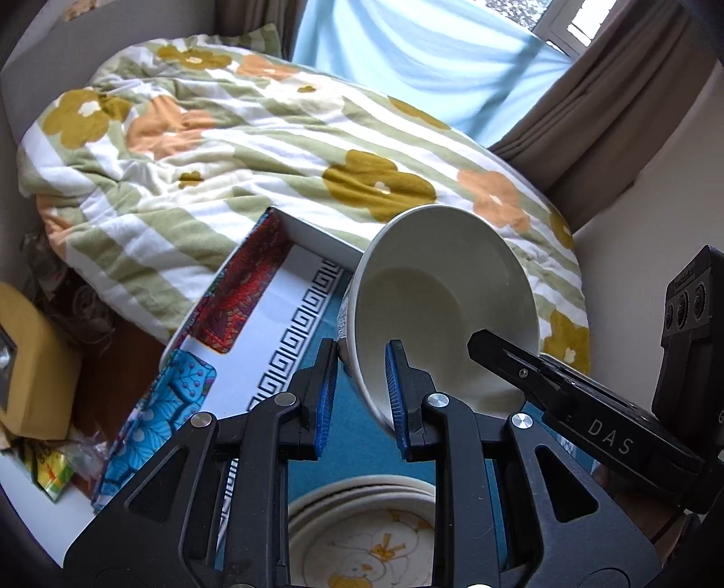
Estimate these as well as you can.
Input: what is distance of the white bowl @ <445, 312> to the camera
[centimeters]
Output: 16.5 centimeters
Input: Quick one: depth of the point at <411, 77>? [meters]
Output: 1.044 meters
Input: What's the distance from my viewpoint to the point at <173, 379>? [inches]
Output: 7.6 inches
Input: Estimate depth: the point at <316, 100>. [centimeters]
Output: 74.0 centimeters
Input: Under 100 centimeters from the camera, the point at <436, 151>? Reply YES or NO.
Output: YES
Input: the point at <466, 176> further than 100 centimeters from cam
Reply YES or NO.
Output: NO
